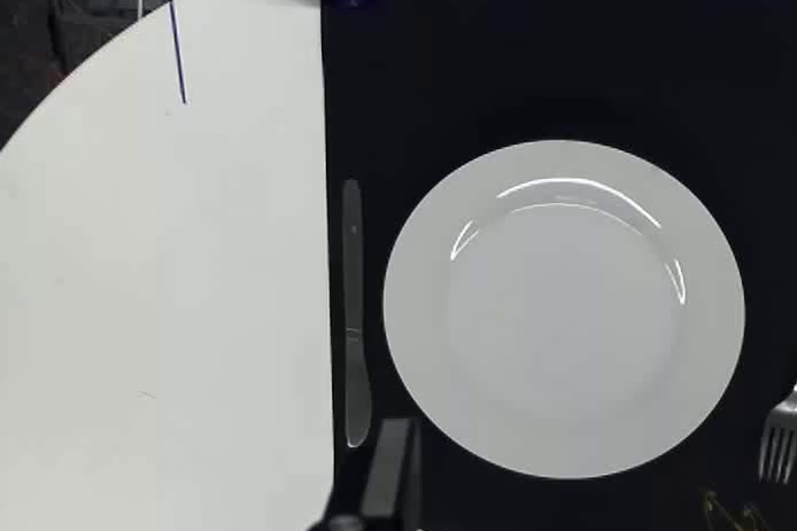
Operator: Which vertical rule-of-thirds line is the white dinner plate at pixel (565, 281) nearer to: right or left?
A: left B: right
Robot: B
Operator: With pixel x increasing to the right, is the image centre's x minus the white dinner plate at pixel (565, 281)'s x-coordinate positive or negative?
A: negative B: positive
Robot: A
